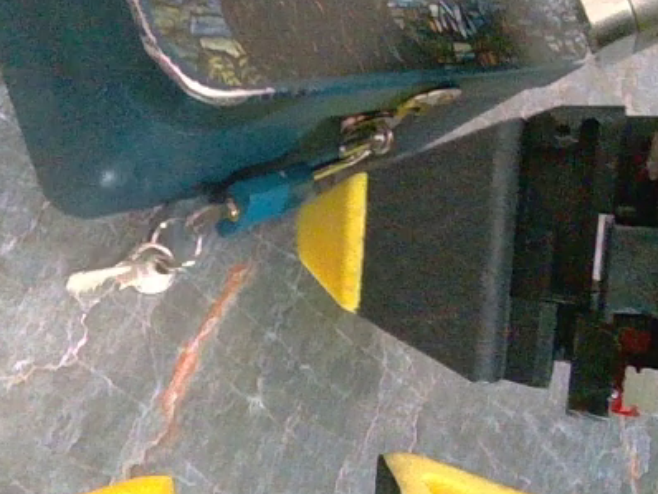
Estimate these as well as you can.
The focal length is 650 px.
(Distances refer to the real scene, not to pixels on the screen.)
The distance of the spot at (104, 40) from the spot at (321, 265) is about 8.1 centimeters.
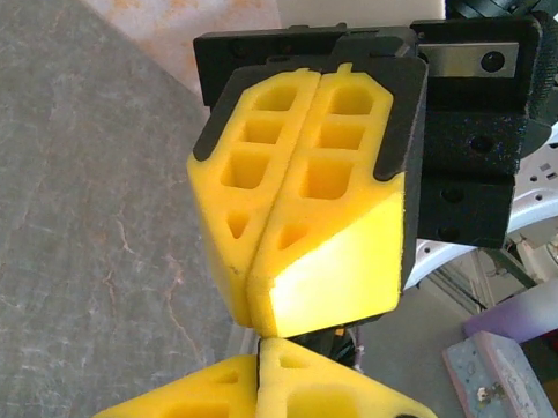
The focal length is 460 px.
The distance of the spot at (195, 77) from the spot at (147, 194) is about 29.9 centimeters.
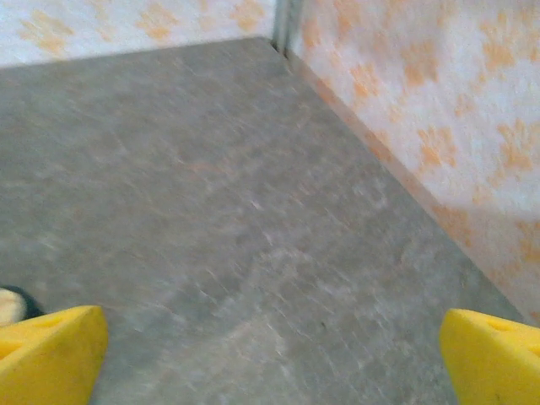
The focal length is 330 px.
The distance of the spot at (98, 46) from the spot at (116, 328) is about 40.7 centimeters.
